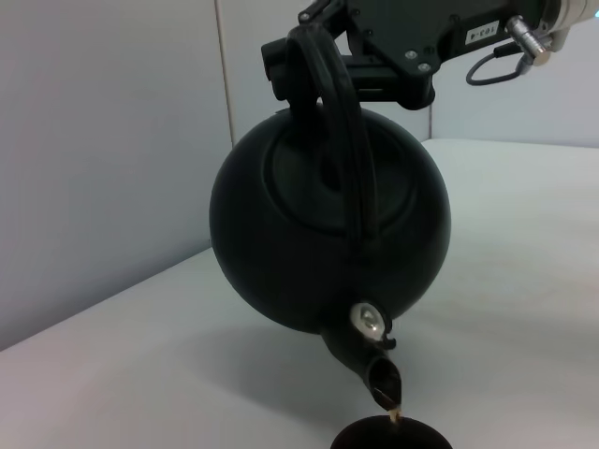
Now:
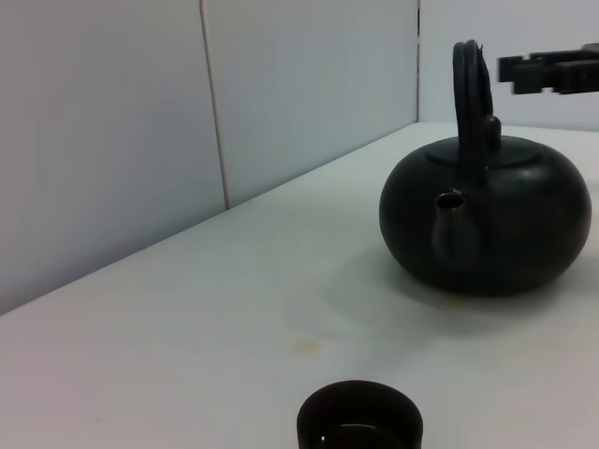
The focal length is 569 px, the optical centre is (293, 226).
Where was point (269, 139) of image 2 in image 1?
hidden
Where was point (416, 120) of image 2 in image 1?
[429, 136]
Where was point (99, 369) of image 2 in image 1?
[123, 397]
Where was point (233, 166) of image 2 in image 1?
hidden
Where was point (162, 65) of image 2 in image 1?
[181, 88]
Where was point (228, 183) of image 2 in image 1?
hidden
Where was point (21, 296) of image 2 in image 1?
[41, 321]
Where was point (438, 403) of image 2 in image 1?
[467, 435]
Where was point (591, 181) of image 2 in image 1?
out of view
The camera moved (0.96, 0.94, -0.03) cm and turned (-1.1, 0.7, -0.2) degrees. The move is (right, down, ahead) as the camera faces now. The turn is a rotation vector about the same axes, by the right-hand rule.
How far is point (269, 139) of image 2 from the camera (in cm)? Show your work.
In image 1: hidden, so can't triangulate
Depth ≈ 59.5 cm
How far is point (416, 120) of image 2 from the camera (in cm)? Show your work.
In image 1: (429, 136)
Lens distortion: small
Without the rotation = (429, 136) rotated by (1.1, -0.7, 0.2) degrees = (422, 126)
Disparity in x = 422 - 416 = 6 px, too small to triangulate
Depth ≈ 83.5 cm
